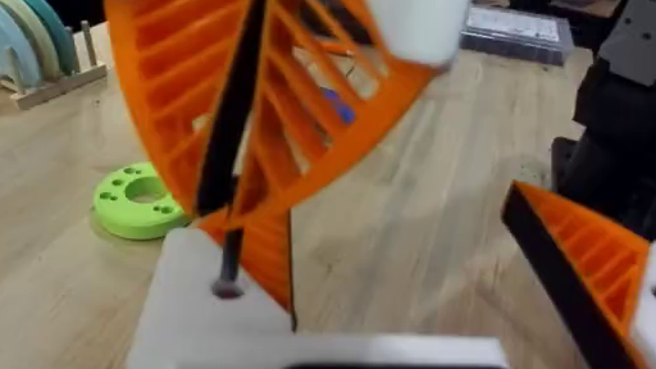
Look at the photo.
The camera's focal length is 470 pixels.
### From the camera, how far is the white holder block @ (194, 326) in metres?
0.096 m

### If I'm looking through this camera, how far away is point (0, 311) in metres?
0.309 m

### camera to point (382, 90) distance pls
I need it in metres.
0.114 m

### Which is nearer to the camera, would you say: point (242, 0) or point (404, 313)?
point (242, 0)

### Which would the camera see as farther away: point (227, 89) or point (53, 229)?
point (53, 229)

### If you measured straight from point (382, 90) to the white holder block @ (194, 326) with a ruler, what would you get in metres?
0.069 m

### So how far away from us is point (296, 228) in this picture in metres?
0.414 m

